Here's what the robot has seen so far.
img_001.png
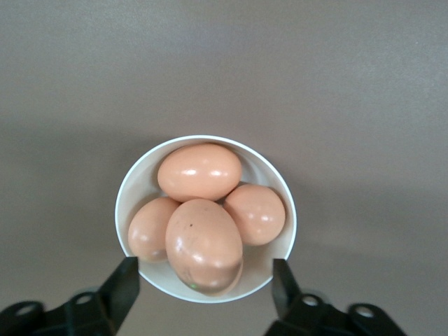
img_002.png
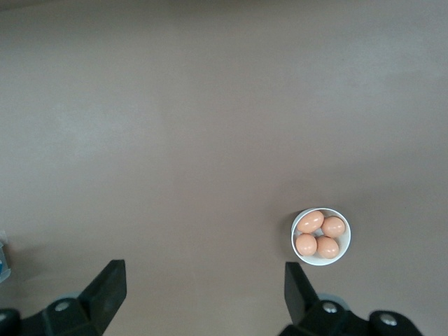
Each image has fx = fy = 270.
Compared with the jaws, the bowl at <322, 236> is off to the right.
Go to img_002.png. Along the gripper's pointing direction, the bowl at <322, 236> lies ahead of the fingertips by 37.4cm.
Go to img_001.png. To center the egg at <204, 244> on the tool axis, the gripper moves 0.1cm to the left and 2.2cm up.
